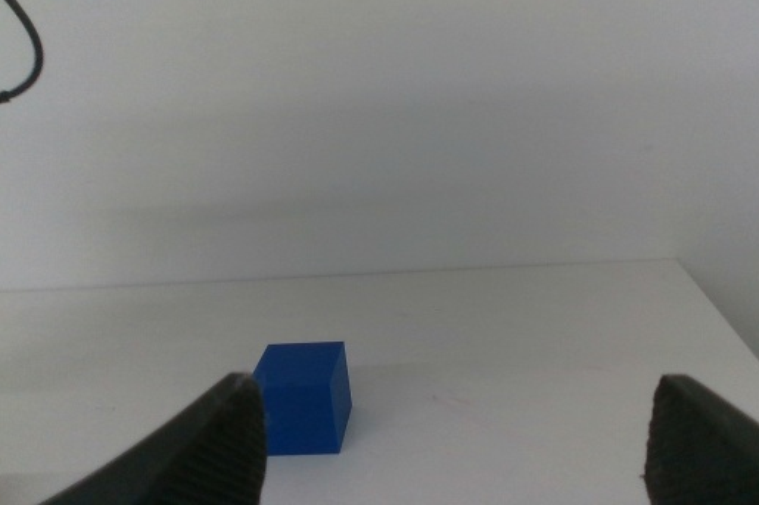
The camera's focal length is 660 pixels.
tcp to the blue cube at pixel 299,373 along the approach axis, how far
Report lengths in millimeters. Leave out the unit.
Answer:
252
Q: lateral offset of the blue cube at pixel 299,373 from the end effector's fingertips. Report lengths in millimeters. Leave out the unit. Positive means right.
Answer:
-81
